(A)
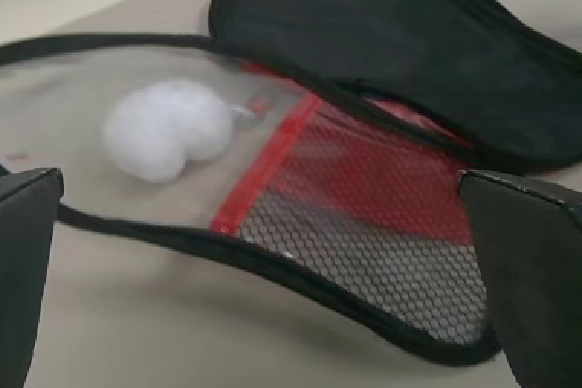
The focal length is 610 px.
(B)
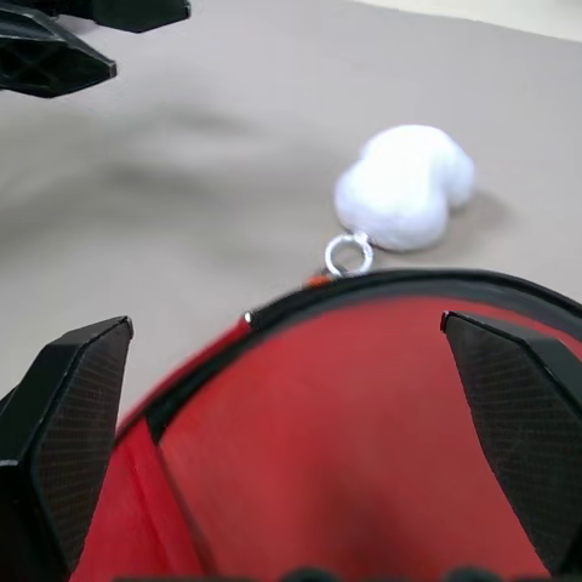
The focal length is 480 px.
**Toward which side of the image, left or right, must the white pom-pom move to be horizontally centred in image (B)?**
left

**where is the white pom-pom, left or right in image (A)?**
left

